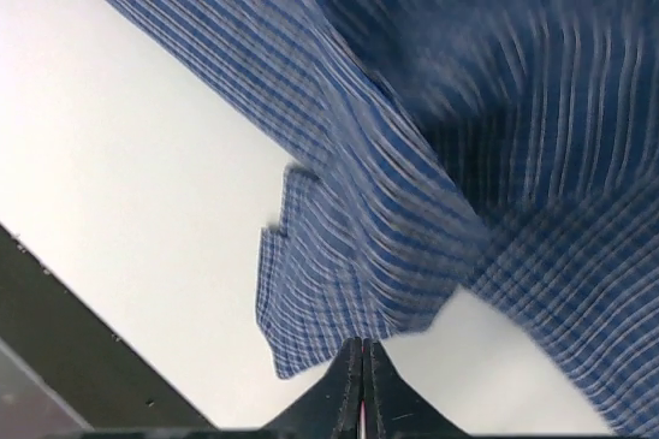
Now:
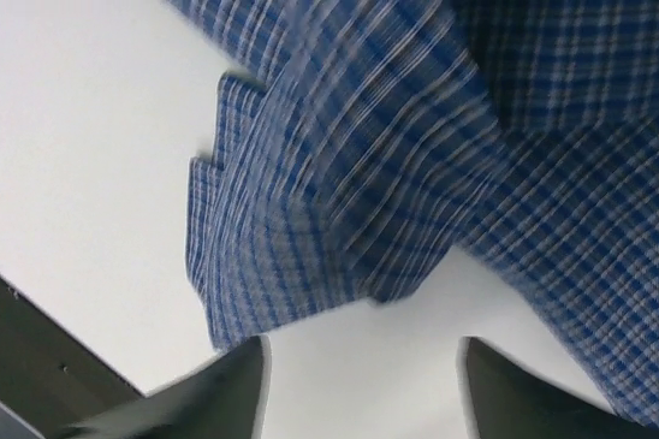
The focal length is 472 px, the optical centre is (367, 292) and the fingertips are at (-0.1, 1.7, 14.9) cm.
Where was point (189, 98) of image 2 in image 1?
[261, 182]
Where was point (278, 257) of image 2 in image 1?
[328, 303]
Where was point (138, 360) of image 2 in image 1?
[213, 392]
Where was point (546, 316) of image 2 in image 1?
[542, 349]
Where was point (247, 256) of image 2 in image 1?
[304, 303]
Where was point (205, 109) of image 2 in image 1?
[273, 191]
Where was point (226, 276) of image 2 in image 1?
[288, 319]
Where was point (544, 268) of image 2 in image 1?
[537, 309]
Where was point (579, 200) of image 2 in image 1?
[559, 254]
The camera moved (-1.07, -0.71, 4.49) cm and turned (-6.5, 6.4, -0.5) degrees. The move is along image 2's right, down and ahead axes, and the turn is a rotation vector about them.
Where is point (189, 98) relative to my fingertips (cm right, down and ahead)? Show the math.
Same point in image 1: (261, 182)
Lens distortion: small, but the parallax is too slight for a reliable depth
Depth ≈ 19.1 cm
Right of the camera = (x − centre x) × depth / focal length = (189 − 367) × 19.1 / 472 = -7.2 cm
Down from the camera = (y − centre y) × depth / focal length = (98 − 292) × 19.1 / 472 = -7.9 cm
From the fingertips = (right, down, depth) − fingertips = (-7.2, -7.9, 19.1) − (-0.1, 1.7, 14.9) = (-7.1, -9.6, 4.2) cm
Would closing now pinch that exact spot? no
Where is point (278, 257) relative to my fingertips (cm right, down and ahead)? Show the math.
Same point in image 1: (328, 303)
Lens distortion: small
Without the rotation = (328, 303) rotated by (6.5, -6.4, 0.5) degrees = (274, 248)
Shift in y = 248 − 257 = -9 px, too small to triangulate
Depth ≈ 15.5 cm
Right of the camera = (x − centre x) × depth / focal length = (278 − 367) × 15.5 / 472 = -2.9 cm
Down from the camera = (y − centre y) × depth / focal length = (257 − 292) × 15.5 / 472 = -1.1 cm
From the fingertips = (right, down, depth) − fingertips = (-2.9, -1.1, 15.5) − (-0.1, 1.7, 14.9) = (-2.8, -2.8, 0.6) cm
Would closing now pinch that exact spot? no
